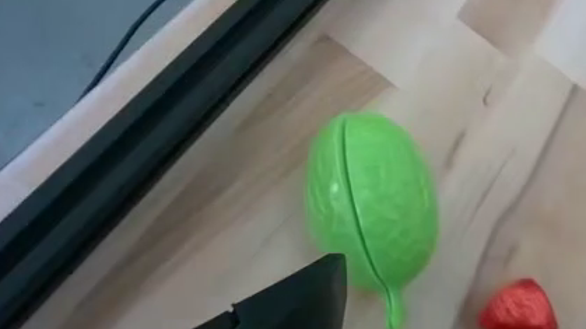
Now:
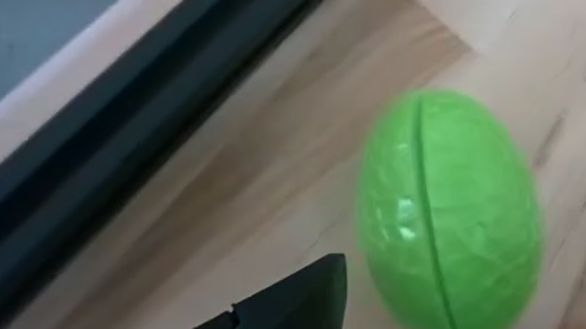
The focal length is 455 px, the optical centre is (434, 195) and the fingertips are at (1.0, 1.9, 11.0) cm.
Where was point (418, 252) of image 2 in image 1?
[345, 217]
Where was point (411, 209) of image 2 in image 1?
[338, 188]
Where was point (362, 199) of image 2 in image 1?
[308, 187]
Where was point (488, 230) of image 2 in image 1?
[393, 199]
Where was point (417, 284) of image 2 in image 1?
[345, 238]
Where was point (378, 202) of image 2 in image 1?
[317, 186]
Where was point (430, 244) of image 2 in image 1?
[353, 211]
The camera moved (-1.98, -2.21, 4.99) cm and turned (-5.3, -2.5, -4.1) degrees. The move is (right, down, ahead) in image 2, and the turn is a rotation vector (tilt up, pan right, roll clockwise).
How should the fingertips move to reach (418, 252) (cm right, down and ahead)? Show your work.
Same point in image 1: (345, 217)
Lens distortion: small
With the camera's turn undone = (345, 217) rotated by (5.3, 2.5, 4.1) degrees = (366, 169)
Parallax in y = 169 - 252 = -83 px
Pixels from centre = 169 - 195 = -26 px
Depth = (focal length · move down - pixels from centre · move ahead) / parallax = (455 · (-2.21) - (-26) · 4.99) / (-83) = (-1005.55 - (-129.74)) / (-83) = -875.81 / (-83) = 10.6 cm
Right of the camera = (x - centre x) · depth / focal length = (418 - 434) · 10.6 / 455 = -0.4 cm
Down from the camera = (y - centre y) · depth / focal length = (252 - 195) · 10.6 / 455 = 1.3 cm
From the fingertips = (right, down, depth) - fingertips = (-0.4, 1.3, 10.6) - (1.0, 1.9, 11.0) = (-1.4, -0.6, -0.4) cm
Between the fingers? yes
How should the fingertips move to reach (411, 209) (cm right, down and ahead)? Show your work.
Same point in image 1: (338, 188)
Lens distortion: small
With the camera's turn undone = (338, 188) rotated by (5.3, 2.5, 4.1) degrees = (360, 140)
Parallax in y = 140 - 209 = -69 px
Pixels from centre = 140 - 195 = -55 px
Depth = (focal length · move down - pixels from centre · move ahead) / parallax = (455 · (-2.21) - (-55) · 4.99) / (-69) = (-1005.55 - (-274.45)) / (-69) = -731.1 / (-69) = 10.6 cm
Right of the camera = (x - centre x) · depth / focal length = (411 - 434) · 10.6 / 455 = -0.5 cm
Down from the camera = (y - centre y) · depth / focal length = (209 - 195) · 10.6 / 455 = 0.3 cm
From the fingertips = (right, down, depth) - fingertips = (-0.5, 0.3, 10.6) - (1.0, 1.9, 11.0) = (-1.5, -1.6, -0.4) cm
Between the fingers? maybe
